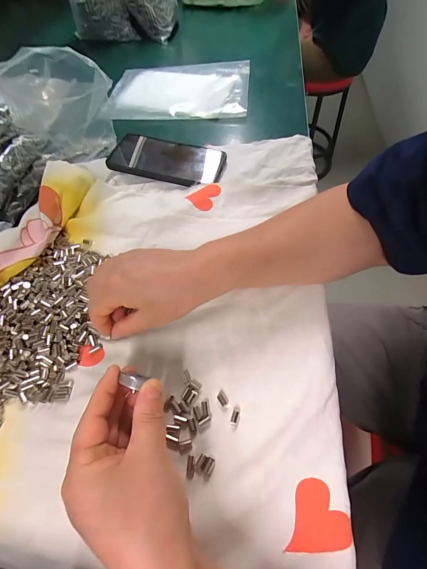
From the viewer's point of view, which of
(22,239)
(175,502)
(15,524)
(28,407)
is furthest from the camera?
(22,239)

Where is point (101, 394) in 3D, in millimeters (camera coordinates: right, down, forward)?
(-79, 77, 202)

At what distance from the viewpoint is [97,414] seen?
0.630 feet

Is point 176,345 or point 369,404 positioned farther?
point 369,404

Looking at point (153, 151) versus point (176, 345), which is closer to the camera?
point (176, 345)

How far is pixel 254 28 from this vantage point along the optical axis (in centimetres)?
77.7

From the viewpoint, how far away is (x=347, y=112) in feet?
4.364

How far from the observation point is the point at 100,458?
176mm

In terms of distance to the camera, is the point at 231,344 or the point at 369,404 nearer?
the point at 231,344

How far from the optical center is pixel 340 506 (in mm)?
207

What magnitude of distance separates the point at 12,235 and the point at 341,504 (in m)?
0.402

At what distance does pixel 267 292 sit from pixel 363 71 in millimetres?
1275

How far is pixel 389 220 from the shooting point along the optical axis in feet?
0.833

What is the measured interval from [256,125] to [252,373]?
413 millimetres

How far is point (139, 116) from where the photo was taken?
0.502 meters

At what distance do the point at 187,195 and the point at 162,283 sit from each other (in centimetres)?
18.9

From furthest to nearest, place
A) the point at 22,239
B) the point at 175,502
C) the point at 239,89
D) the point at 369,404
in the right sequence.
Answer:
the point at 239,89
the point at 369,404
the point at 22,239
the point at 175,502

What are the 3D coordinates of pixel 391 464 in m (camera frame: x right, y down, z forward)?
(0.252, 0.254, 0.407)

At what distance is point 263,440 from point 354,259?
184 millimetres

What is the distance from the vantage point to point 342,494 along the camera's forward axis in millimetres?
210

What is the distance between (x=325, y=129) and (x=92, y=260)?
5.029ft

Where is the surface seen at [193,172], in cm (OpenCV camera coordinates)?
(-2.8, -15.5, 39.9)

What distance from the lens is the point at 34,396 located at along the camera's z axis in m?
0.256
